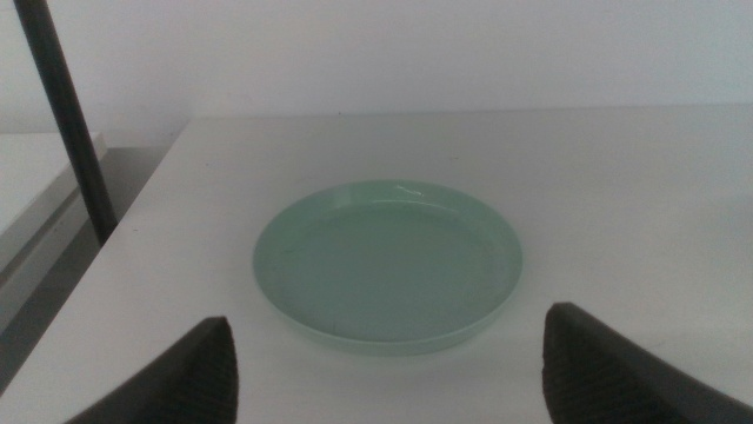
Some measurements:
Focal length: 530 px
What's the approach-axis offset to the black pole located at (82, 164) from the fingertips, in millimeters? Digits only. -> 296
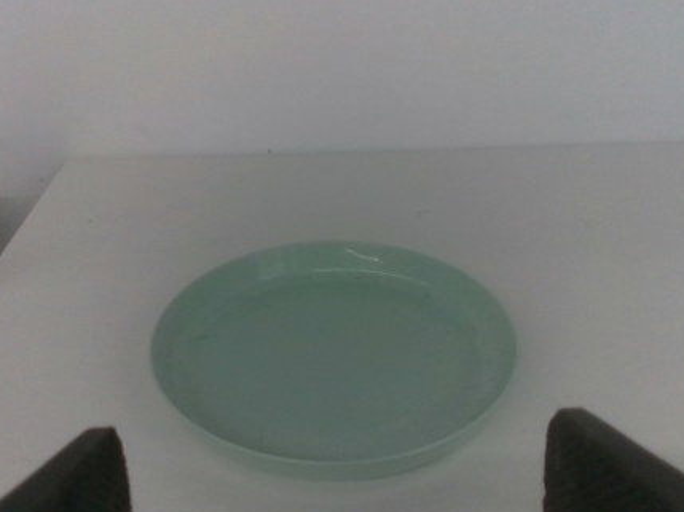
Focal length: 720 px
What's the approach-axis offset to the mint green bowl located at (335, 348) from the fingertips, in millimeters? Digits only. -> 252
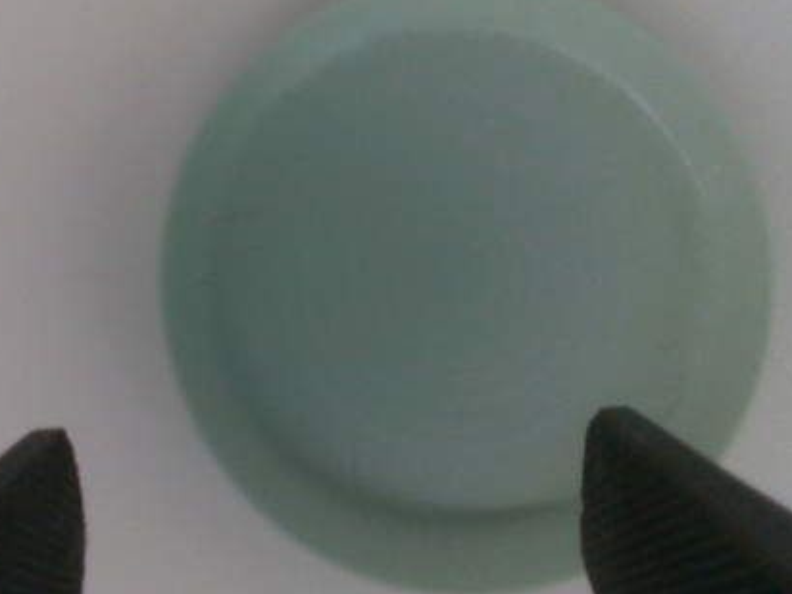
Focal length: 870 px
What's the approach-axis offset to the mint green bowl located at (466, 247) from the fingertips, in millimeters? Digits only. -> 162
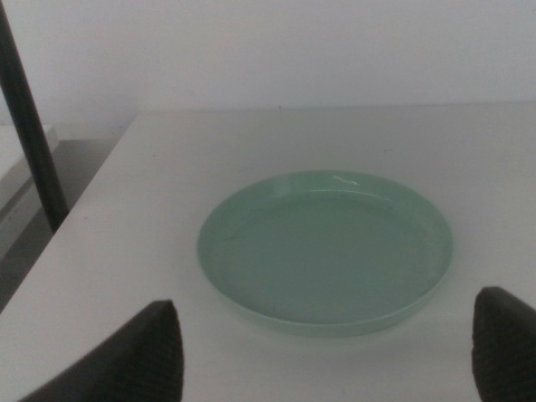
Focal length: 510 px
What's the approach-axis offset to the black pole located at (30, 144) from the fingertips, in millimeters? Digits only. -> 294
